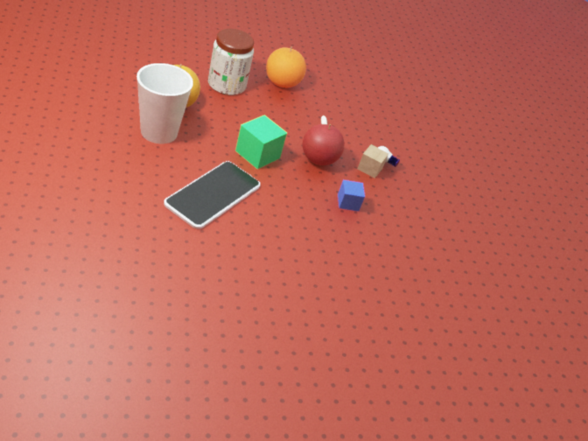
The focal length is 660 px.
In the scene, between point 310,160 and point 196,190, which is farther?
point 310,160

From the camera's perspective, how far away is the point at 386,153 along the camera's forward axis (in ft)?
3.930

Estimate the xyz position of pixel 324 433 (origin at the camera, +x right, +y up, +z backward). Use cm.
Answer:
(3.7, -26.2, -81.4)

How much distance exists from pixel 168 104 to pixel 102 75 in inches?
9.55

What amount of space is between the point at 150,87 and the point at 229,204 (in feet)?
0.830

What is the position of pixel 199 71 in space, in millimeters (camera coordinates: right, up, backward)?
(-187, 297, -1313)

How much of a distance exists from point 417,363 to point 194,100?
1.989ft

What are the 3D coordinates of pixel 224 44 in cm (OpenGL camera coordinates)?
(-12.7, 32.2, -120.5)

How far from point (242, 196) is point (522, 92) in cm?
83.2

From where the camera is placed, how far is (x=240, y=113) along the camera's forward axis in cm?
124.5

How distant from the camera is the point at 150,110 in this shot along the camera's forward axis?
1.074 metres

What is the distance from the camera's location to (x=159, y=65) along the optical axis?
43.36 inches

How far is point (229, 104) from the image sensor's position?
4.123 ft

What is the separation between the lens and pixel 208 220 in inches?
39.99

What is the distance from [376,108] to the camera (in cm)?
136.5

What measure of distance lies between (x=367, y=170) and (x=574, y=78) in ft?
2.604

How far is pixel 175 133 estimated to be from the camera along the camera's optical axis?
44.51 inches

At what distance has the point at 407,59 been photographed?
5.066ft

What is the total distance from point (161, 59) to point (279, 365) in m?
0.717

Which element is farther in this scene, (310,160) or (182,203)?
(310,160)
